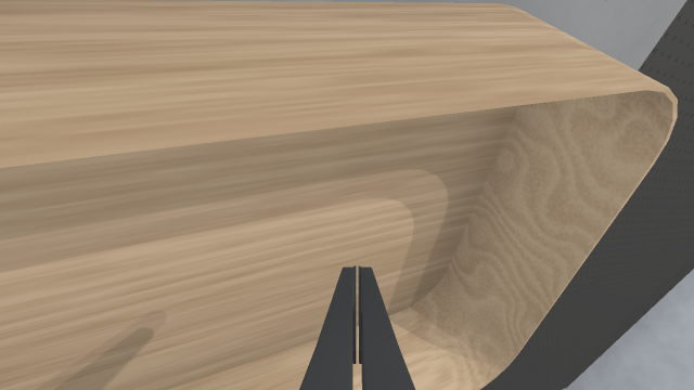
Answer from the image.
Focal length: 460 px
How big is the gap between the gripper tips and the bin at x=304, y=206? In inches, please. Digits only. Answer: 3.6
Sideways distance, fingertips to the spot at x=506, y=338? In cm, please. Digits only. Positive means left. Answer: -10.1
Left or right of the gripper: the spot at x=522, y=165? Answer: right
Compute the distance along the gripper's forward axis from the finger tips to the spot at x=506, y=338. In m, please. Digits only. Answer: 0.095
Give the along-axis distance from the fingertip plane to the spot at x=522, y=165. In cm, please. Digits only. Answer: 12.3
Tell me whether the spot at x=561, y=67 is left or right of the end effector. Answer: right
